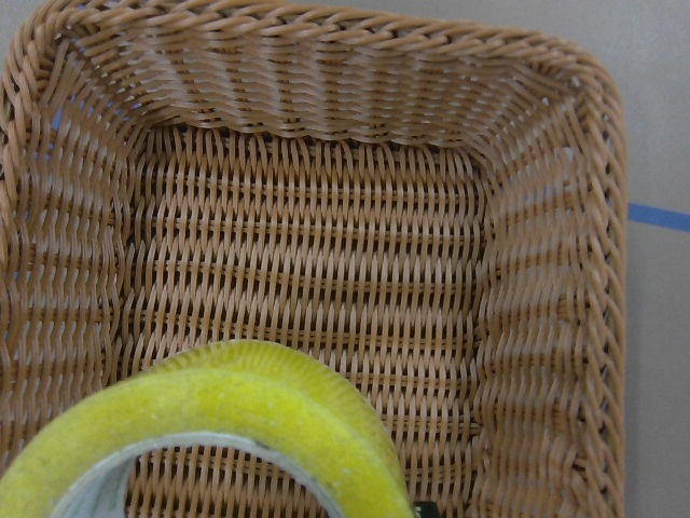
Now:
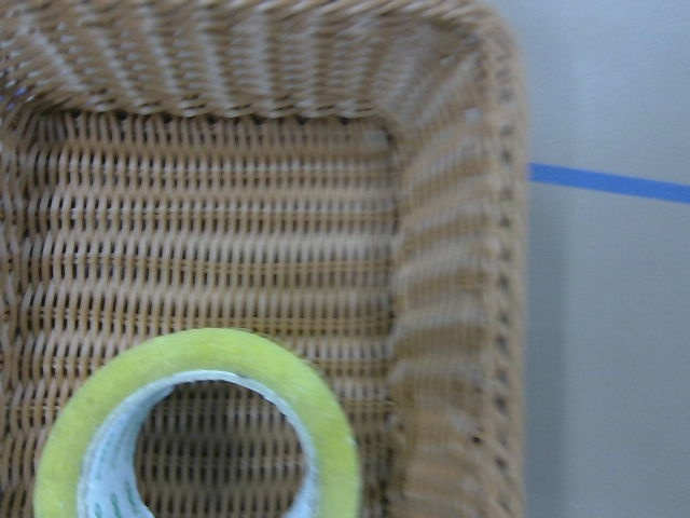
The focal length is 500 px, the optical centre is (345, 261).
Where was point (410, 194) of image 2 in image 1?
[497, 222]
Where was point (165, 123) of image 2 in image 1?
[266, 142]
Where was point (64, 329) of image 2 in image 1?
[163, 333]
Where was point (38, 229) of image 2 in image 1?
[143, 236]
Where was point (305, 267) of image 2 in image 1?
[395, 286]
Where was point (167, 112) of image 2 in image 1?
[269, 133]
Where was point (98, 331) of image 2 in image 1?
[195, 337]
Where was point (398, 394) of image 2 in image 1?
[483, 416]
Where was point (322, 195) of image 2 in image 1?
[412, 219]
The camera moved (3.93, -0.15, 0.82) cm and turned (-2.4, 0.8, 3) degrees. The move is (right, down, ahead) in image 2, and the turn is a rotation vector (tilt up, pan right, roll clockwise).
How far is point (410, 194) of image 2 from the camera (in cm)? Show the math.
Match in image 1: (497, 222)
Lens distortion: small
Without the rotation = (497, 222) rotated by (2.4, -0.8, -3) degrees = (487, 193)
Parallax in x = 487 - 410 = 77 px
Pixels from centre = 487 - 345 = 142 px
Depth = (focal length × move right - pixels from centre × move ahead) / parallax = (500 × 3.93 - 142 × 0.82) / 77 = (1965 - 116.44) / 77 = 1848.56 / 77 = 24.0 cm
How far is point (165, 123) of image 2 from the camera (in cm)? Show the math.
Match in image 1: (266, 142)
Lens distortion: small
Without the rotation = (266, 142) rotated by (2.4, -0.8, -3) degrees = (251, 124)
Parallax in x = 251 - 165 = 86 px
Pixels from centre = 251 - 345 = -94 px
Depth = (focal length × move right - pixels from centre × move ahead) / parallax = (500 × 3.93 - (-94) × 0.82) / 86 = (1965 - (-77.08)) / 86 = 2042.08 / 86 = 23.7 cm
